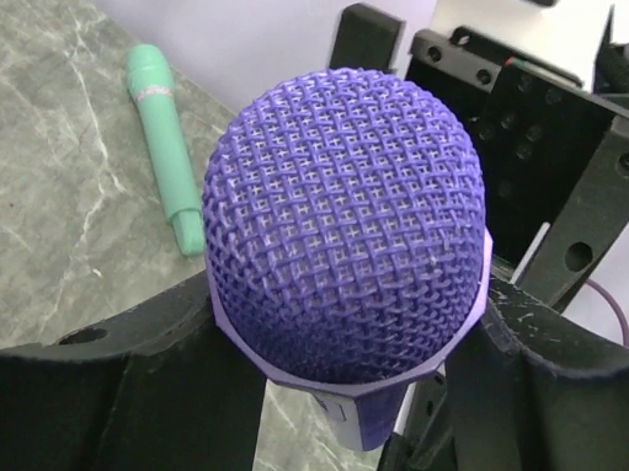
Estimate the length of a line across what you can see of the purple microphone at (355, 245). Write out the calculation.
Actual span ≈ 5.0 cm
Endpoints: (220, 142), (467, 331)
Apparent span = √((467 - 220)² + (331 - 142)²) = 311 px
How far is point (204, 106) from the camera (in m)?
0.60
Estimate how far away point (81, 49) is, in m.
0.55
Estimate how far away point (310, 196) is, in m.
0.08
